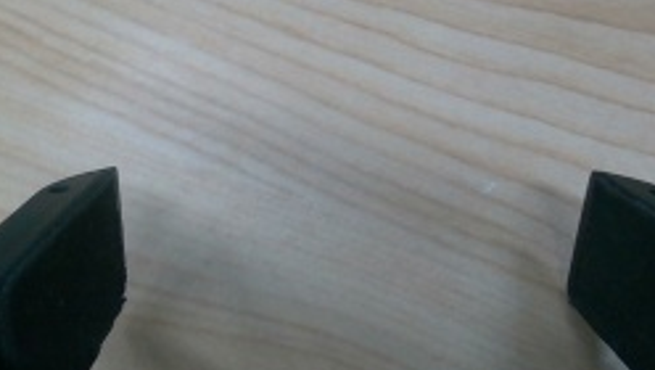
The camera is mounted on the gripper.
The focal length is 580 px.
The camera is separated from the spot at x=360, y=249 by 11.2 cm.
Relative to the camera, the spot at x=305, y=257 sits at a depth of 11.1 cm.
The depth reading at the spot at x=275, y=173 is 11.9 cm.
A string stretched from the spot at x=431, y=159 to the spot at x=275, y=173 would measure 3.2 cm.
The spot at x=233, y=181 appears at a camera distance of 11.9 cm.
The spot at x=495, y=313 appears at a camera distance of 10.6 cm.
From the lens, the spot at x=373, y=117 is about 12.6 cm away.
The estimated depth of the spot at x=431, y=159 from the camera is 12.1 cm.
